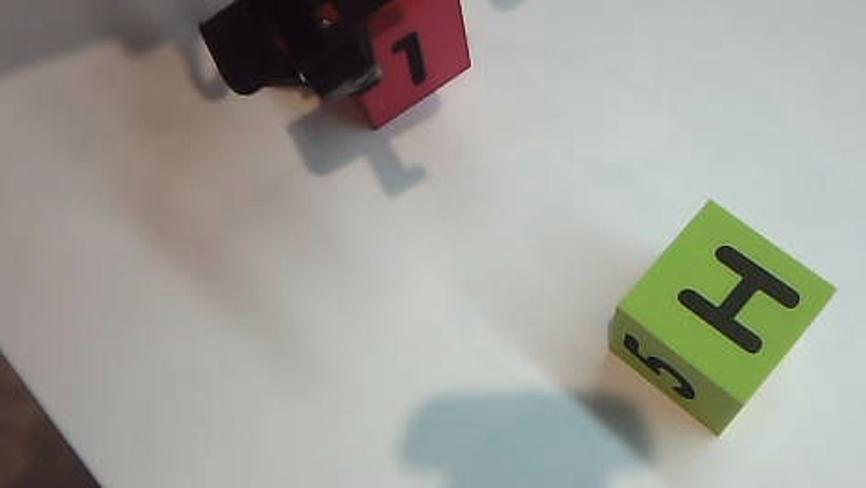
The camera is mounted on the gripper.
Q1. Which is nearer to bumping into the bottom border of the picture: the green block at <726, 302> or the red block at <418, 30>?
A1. the green block

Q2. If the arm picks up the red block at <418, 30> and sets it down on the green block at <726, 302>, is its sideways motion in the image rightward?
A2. yes

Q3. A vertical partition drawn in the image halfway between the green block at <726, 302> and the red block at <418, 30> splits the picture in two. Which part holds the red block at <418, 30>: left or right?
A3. left

